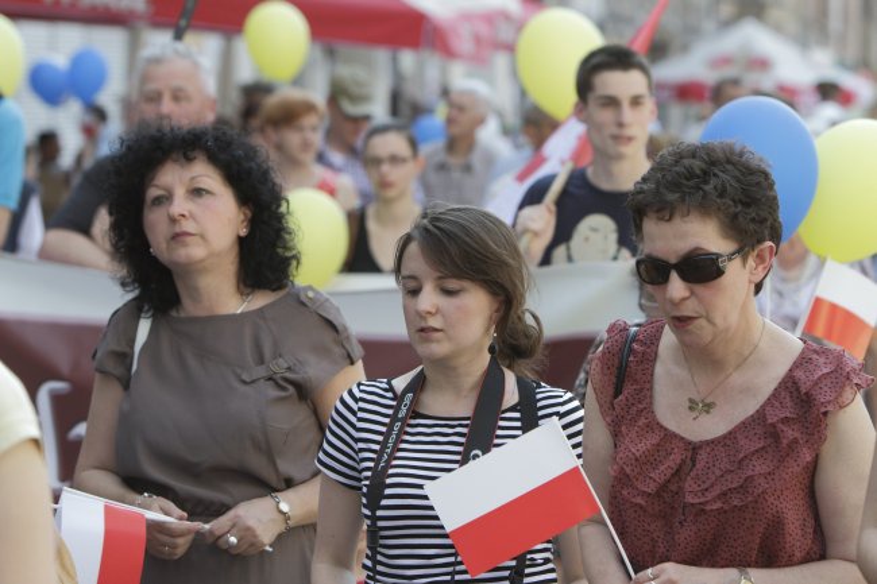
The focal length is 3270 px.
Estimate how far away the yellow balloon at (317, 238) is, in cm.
1303.1
